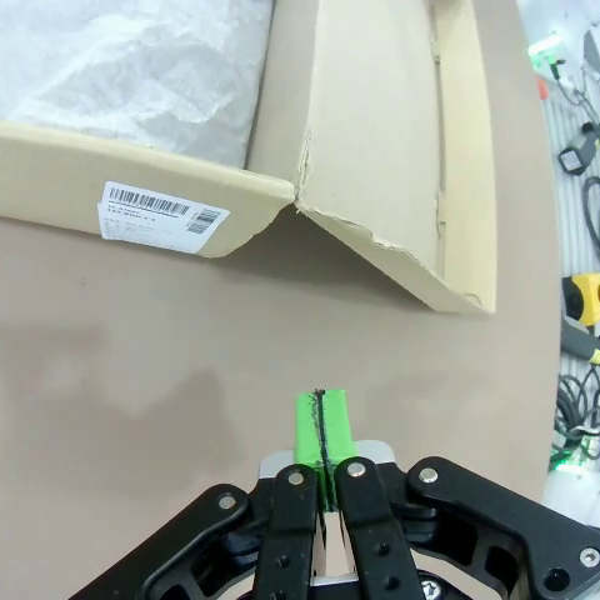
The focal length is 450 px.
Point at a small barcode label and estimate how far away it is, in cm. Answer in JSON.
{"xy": [164, 215], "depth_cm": 18.4}
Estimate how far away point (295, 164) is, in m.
0.16
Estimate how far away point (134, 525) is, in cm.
24.1
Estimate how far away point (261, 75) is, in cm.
23.4
